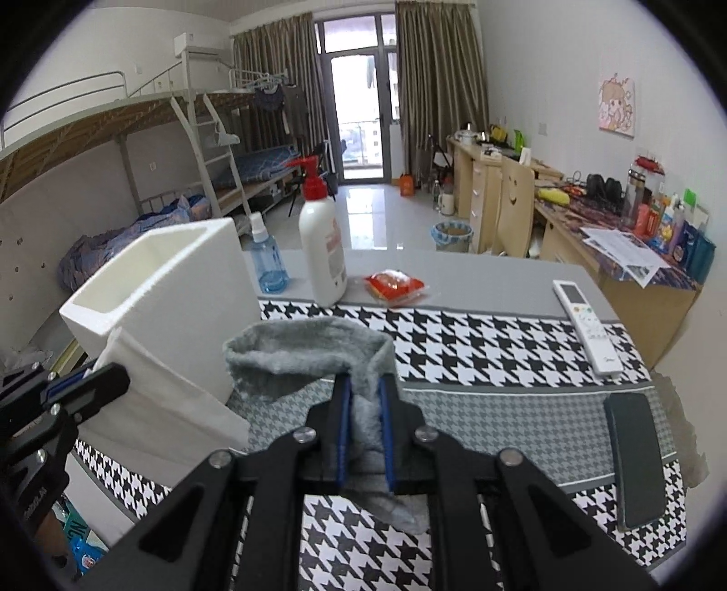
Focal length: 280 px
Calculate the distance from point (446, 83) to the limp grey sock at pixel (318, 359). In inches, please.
Looks like 151.5in.
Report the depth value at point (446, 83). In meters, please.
2.497m.
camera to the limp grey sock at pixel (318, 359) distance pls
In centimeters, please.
About 10.9cm.
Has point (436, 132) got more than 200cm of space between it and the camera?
Yes
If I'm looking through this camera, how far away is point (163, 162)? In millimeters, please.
2057mm or so.
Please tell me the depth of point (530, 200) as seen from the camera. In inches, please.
Estimated at 30.7in.
